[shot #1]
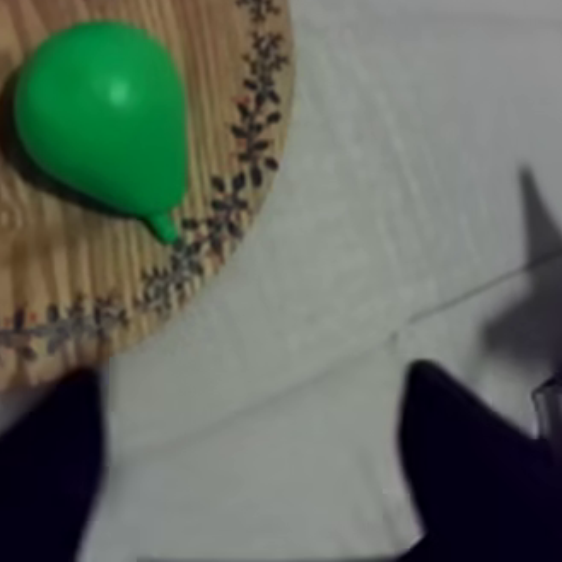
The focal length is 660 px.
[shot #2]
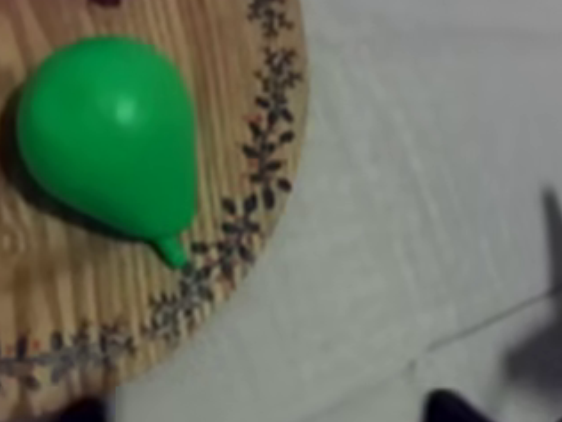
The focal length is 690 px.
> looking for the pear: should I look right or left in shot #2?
left
